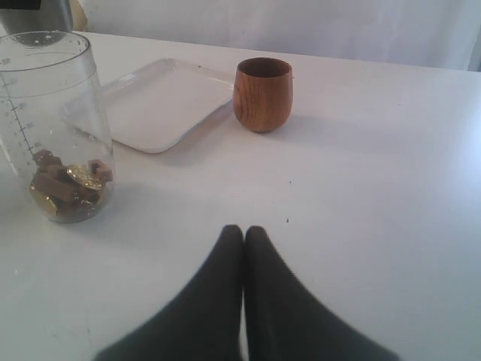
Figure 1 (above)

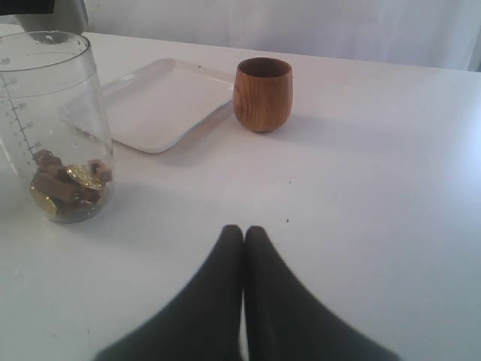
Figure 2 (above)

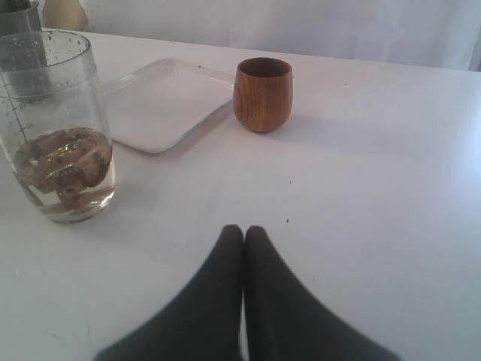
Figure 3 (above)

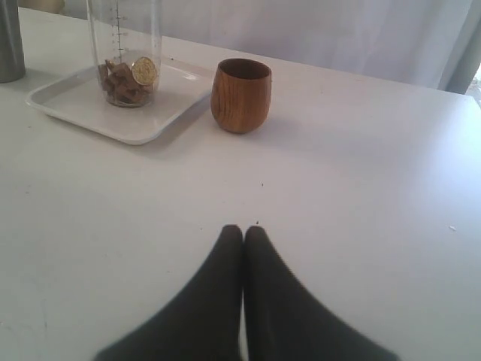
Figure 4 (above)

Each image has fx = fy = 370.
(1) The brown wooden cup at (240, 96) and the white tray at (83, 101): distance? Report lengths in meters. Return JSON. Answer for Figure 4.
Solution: {"answer_m": 0.220}
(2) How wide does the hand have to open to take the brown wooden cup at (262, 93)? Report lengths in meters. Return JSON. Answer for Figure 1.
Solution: {"answer_m": 0.073}
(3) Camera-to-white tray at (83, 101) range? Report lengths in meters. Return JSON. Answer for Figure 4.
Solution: {"answer_m": 0.494}
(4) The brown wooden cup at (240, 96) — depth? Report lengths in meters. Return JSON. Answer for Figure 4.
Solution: {"answer_m": 0.423}
